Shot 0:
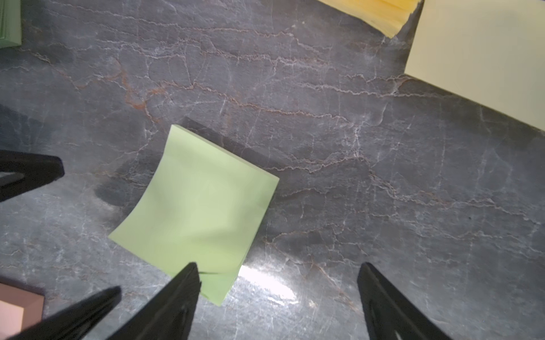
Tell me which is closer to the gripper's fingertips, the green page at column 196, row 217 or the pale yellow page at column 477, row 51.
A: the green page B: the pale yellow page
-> A: the green page
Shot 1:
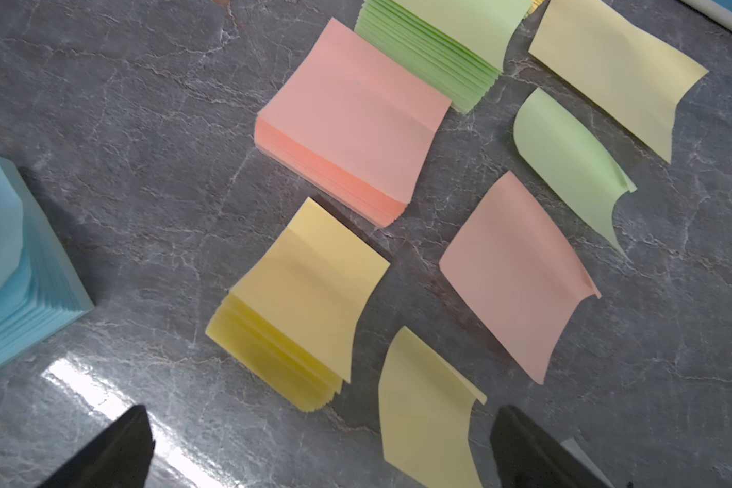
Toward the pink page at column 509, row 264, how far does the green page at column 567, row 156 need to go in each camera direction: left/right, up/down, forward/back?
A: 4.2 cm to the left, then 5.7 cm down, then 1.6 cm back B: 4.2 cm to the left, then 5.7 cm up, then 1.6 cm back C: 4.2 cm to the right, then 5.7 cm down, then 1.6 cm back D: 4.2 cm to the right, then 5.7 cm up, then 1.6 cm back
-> A: 4.2 cm to the left, then 5.7 cm down, then 1.6 cm back
